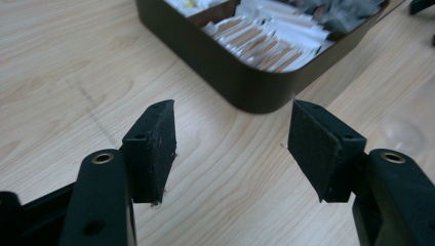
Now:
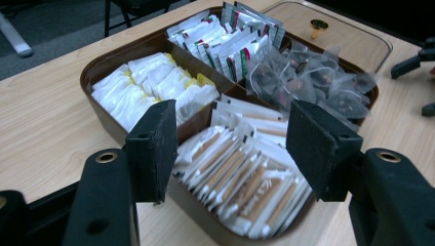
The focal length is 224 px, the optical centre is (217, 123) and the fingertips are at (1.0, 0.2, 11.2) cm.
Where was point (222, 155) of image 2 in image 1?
[241, 29]
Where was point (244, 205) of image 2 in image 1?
[258, 59]
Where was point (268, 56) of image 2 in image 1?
out of view
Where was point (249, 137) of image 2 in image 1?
[267, 22]
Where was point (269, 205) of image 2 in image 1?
[277, 61]
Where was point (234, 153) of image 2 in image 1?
[251, 29]
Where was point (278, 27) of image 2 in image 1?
out of view
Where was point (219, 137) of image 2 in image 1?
[240, 21]
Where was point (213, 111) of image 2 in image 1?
[237, 6]
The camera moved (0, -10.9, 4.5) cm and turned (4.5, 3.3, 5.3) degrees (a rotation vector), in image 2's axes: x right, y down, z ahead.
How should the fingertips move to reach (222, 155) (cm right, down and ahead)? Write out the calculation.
In image 1: (241, 29)
Lens distortion: small
Without the rotation = (241, 29) rotated by (-4.5, -3.3, -5.3) degrees = (220, 48)
Shift in y = 48 − 155 = -107 px
Pixels from centre = 48 − 123 = -75 px
Depth = (focal length × move down − pixels from centre × move ahead) ÷ shift = (224 × (-10.9) − (-75) × 4.5) ÷ (-107) = (-2441.6 − (-337.5)) ÷ (-107) = -2104.1 ÷ (-107) = 19.7 cm
Right of the camera = (x − centre x) × depth ÷ focal length = (222 − 217) × 19.7 ÷ 224 = 0.4 cm
Down from the camera = (y − centre y) × depth ÷ focal length = (155 − 123) × 19.7 ÷ 224 = 2.8 cm
From the fingertips = (right, down, depth) − fingertips = (0.4, 2.8, 19.7) − (1.0, 0.2, 11.2) = (-0.6, 2.6, 8.5) cm
Between the fingers? no
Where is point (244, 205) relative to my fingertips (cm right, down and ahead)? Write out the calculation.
In image 1: (258, 59)
Lens distortion: small
Without the rotation = (258, 59) rotated by (-4.5, -3.3, -5.3) degrees = (239, 75)
Shift in y = 75 − 205 = -130 px
Pixels from centre = 75 − 123 = -48 px
Depth = (focal length × move down − pixels from centre × move ahead) ÷ shift = (224 × (-10.9) − (-48) × 4.5) ÷ (-130) = (-2441.6 − (-216)) ÷ (-130) = -2225.6 ÷ (-130) = 17.1 cm
Right of the camera = (x − centre x) × depth ÷ focal length = (244 − 217) × 17.1 ÷ 224 = 2.1 cm
Down from the camera = (y − centre y) × depth ÷ focal length = (205 − 123) × 17.1 ÷ 224 = 6.3 cm
From the fingertips = (right, down, depth) − fingertips = (2.1, 6.3, 17.1) − (1.0, 0.2, 11.2) = (1.1, 6.1, 5.9) cm
Between the fingers? no
